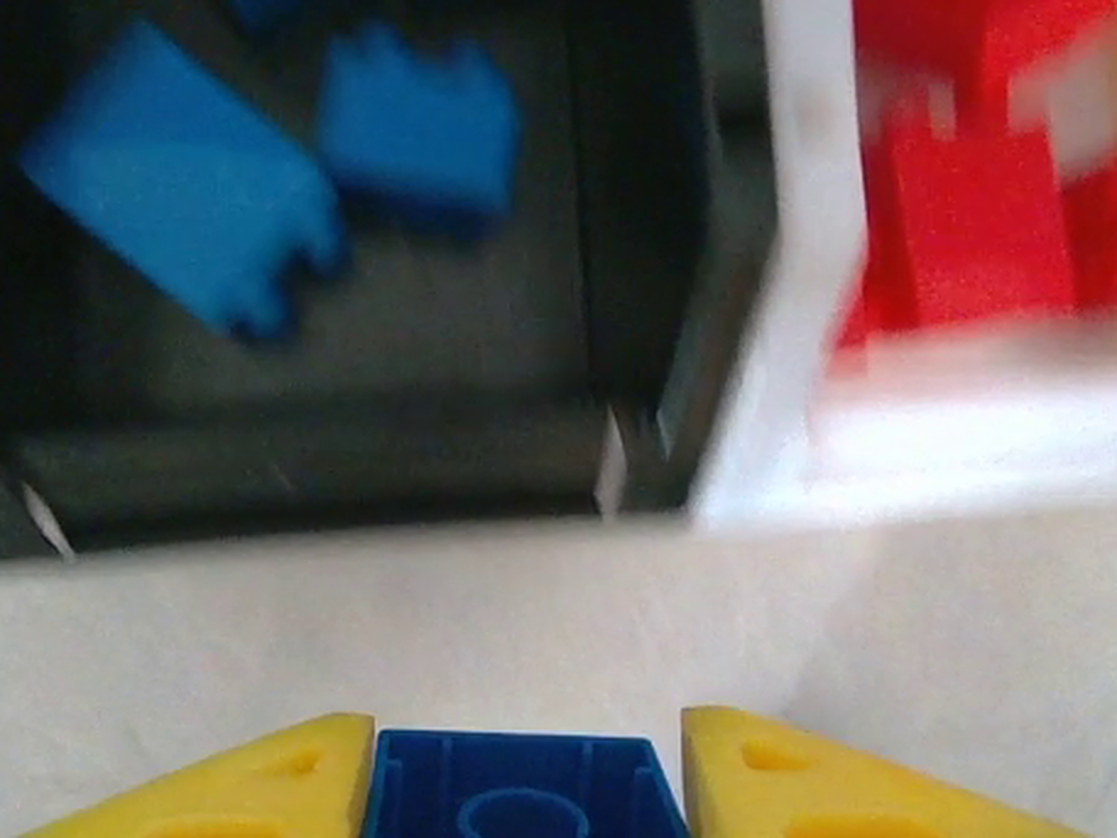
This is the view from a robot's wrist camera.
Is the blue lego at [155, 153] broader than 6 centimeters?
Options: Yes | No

No

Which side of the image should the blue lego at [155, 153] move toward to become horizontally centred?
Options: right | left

right

